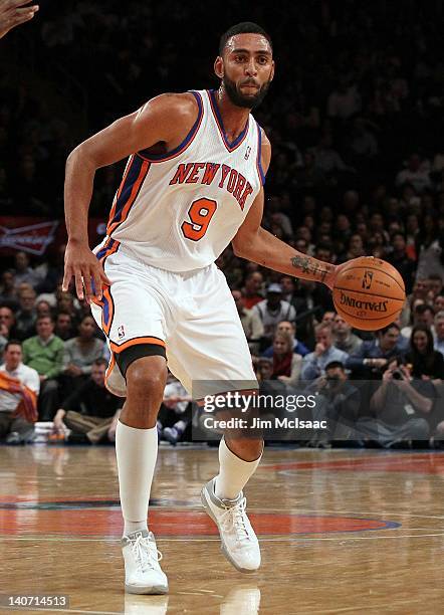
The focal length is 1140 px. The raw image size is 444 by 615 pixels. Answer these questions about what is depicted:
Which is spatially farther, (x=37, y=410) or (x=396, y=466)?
(x=37, y=410)

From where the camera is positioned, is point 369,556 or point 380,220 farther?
point 380,220

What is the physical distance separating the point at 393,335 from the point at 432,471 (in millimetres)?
3172

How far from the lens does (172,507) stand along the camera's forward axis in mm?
6664

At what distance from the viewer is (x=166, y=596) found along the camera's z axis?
392cm

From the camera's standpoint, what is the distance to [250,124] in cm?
510

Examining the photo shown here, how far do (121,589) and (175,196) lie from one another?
1648mm

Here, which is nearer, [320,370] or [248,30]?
[248,30]

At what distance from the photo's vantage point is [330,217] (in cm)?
1538

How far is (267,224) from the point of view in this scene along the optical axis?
15.8m

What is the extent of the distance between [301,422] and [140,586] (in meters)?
8.39

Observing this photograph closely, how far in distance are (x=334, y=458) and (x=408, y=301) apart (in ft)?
10.8

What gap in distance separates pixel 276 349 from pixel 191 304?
794 cm

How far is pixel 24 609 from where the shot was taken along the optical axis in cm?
355

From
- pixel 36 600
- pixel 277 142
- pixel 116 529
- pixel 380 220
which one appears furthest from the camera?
pixel 277 142

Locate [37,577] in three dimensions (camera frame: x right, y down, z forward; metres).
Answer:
(-0.68, 1.00, 4.22)

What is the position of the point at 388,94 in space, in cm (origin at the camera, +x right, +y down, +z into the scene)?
(258, -330, 1775)

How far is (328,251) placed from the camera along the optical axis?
1408 centimetres

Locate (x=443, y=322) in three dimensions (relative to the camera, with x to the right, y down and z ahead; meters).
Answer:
(2.31, 0.15, 11.89)

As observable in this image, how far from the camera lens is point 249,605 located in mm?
3707

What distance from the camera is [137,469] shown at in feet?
14.0

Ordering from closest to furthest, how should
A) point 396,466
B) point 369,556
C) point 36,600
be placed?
point 36,600, point 369,556, point 396,466

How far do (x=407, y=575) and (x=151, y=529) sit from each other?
1.78 meters
